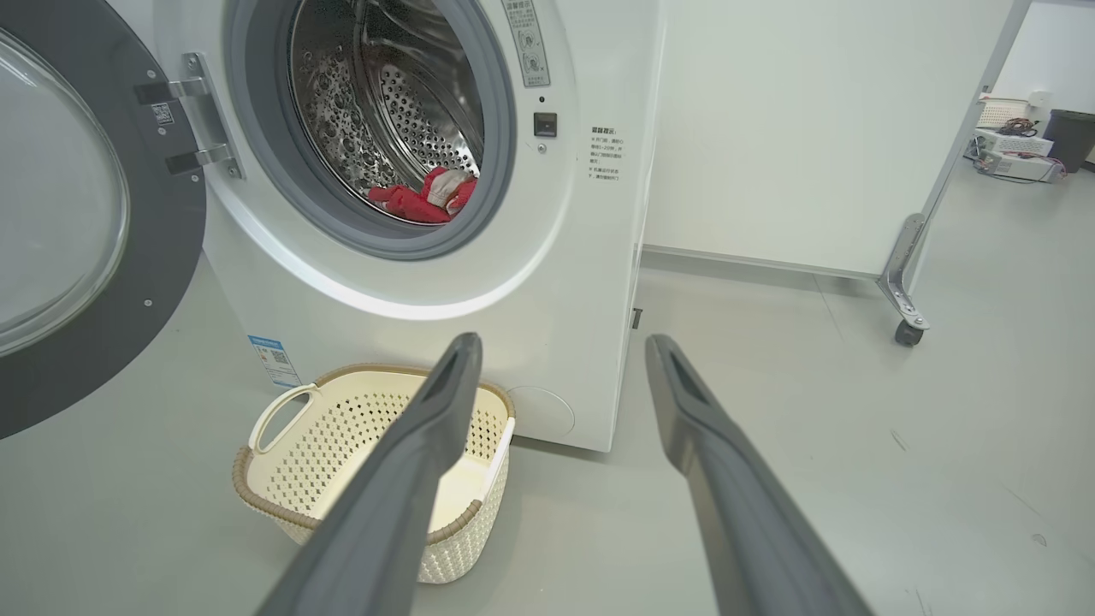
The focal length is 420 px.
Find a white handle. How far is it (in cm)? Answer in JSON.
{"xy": [310, 387], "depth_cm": 51.5}
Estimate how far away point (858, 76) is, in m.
0.721
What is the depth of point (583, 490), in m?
0.553
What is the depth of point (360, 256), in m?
0.506
